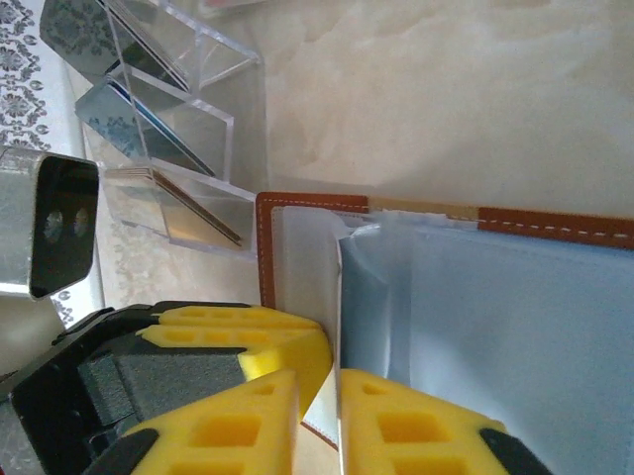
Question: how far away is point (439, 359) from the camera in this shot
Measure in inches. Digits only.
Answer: 4.2

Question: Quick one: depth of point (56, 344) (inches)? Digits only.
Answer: 5.0

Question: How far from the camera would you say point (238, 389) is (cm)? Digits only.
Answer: 7.9

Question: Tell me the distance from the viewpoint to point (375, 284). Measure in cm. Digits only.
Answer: 12.4

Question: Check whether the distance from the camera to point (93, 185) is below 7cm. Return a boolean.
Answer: False

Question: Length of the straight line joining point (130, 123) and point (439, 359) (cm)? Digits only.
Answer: 15.3

